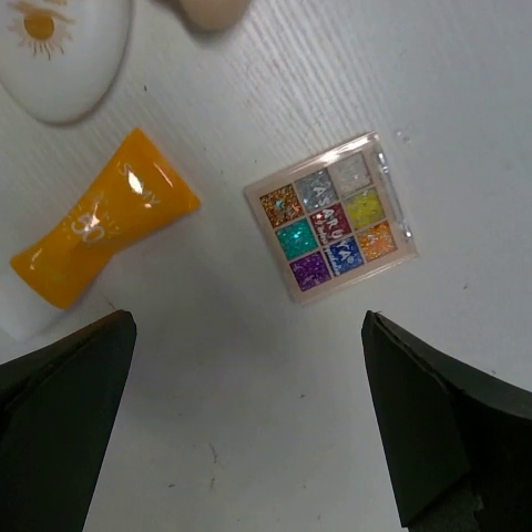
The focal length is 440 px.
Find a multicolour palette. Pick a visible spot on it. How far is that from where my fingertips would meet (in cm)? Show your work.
Where the fingertips would meet: pixel (247, 321), depth ≈ 14.9 cm
Multicolour palette: pixel (334, 217), depth ≈ 22.6 cm
Forward = object depth - fingertip depth = 22.6 - 14.9 = 7.7 cm
Right of the fingertips ≈ 4.2 cm
Down from the fingertips ≈ -4.5 cm
Straight-line distance = sqrt(forward^2 + right^2 + down^2) = sqrt(7.7^2 + 4.2^2 + (-4.5)^2) = 9.9 cm
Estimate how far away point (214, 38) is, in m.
0.199
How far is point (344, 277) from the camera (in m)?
0.237
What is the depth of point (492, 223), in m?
0.237
